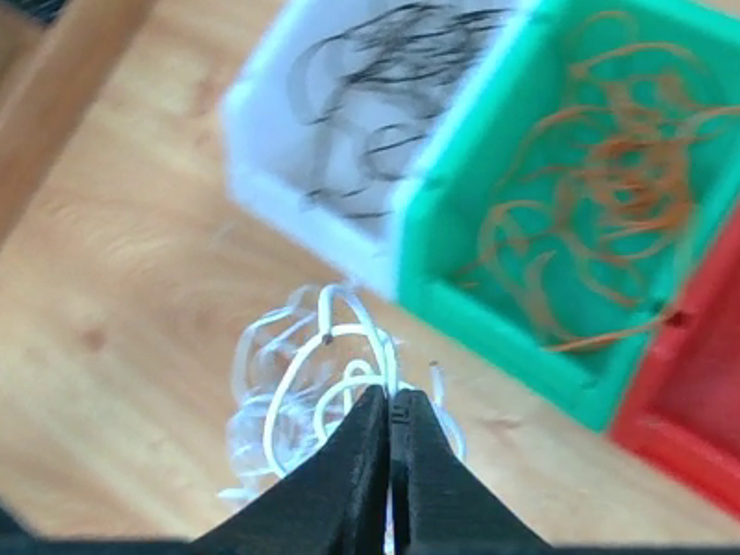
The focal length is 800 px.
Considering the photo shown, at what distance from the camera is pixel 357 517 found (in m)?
0.09

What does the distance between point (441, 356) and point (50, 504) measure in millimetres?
261

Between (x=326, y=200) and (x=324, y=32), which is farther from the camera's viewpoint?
(x=326, y=200)

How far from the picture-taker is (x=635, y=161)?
0.39 m

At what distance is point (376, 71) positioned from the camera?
1.541 ft

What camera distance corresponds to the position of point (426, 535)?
7.9 centimetres

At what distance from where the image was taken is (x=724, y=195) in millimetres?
309

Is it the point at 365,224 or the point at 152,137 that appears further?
the point at 152,137

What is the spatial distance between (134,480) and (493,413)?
0.720 ft

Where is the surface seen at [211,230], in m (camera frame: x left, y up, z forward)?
(0.096, 0.028, 0.496)

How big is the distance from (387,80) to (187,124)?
141 mm

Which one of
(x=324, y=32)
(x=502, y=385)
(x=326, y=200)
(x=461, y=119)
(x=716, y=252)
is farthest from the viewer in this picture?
(x=326, y=200)

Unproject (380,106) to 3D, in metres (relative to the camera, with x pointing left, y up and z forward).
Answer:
(-0.007, 0.099, 0.465)

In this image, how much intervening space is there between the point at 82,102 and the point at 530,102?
1.059 ft

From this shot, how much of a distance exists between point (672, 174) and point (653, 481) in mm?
146

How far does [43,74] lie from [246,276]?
188 mm

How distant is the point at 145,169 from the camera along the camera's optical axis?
526 millimetres

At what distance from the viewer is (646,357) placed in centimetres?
31.0

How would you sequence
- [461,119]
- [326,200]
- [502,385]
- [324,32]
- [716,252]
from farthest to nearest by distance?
1. [326,200]
2. [324,32]
3. [502,385]
4. [461,119]
5. [716,252]

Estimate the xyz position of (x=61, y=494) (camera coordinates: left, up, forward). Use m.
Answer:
(0.186, -0.132, 0.492)

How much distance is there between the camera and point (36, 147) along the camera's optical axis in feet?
1.78

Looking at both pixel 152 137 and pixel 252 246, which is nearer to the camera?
pixel 252 246

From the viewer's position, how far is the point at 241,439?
1.491ft
